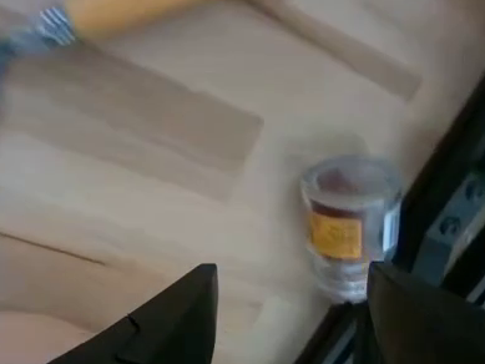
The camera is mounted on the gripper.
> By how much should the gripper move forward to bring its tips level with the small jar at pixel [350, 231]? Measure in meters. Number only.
0.059
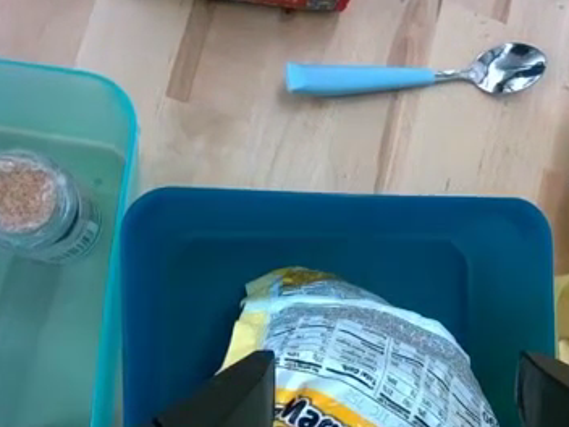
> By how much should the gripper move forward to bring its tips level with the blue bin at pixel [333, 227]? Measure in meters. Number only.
0.166
